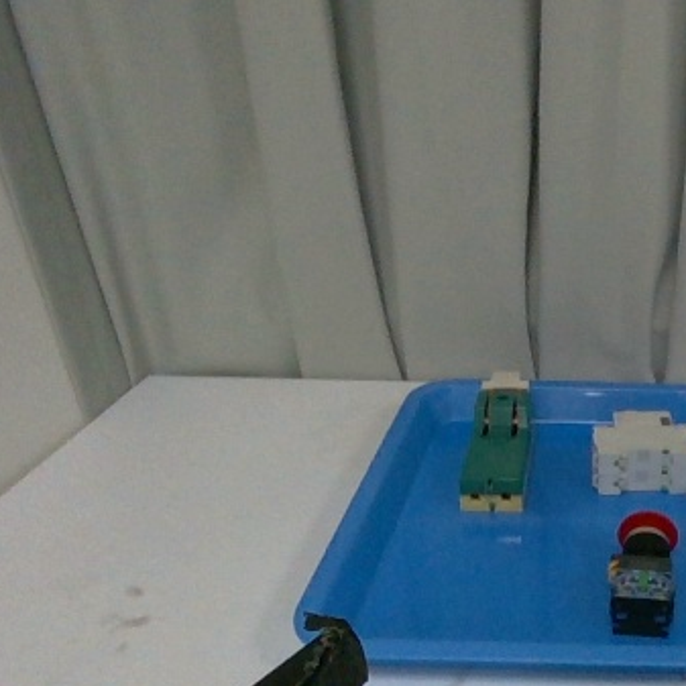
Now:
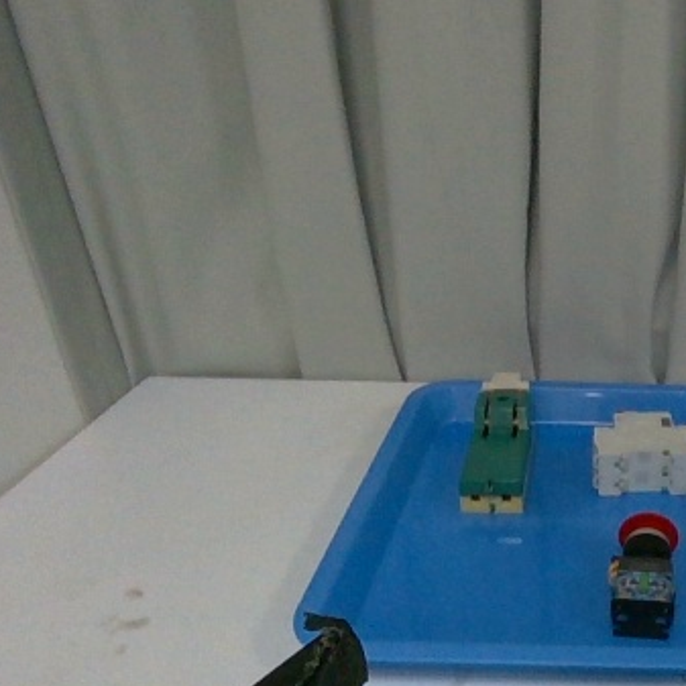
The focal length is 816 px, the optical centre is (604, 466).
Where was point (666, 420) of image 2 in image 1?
[665, 419]
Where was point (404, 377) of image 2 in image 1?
[404, 376]
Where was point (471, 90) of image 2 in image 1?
[471, 89]
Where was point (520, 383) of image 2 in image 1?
[519, 382]
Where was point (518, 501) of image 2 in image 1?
[517, 500]
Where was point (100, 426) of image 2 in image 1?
[100, 425]
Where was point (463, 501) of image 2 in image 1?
[462, 500]
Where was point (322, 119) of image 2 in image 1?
[322, 118]
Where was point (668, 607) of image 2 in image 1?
[667, 605]
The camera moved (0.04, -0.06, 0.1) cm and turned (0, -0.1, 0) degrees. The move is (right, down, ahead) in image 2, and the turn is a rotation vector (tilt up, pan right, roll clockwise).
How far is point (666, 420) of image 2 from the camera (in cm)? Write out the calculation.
Match in image 1: (665, 419)
Lens distortion: small
With the camera's turn undone = (665, 419) rotated by (0, 0.1, 0) degrees = (666, 419)
Shift in y = 419 - 420 = -1 px, too small to triangulate
Estimated depth: about 62.1 cm
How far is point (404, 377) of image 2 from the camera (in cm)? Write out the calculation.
Match in image 1: (404, 376)
Lens distortion: small
With the camera's turn undone = (404, 376) rotated by (0, 0.1, 0) degrees = (406, 376)
Shift in x = 406 - 404 = 2 px, too small to triangulate
Estimated depth: about 74.6 cm
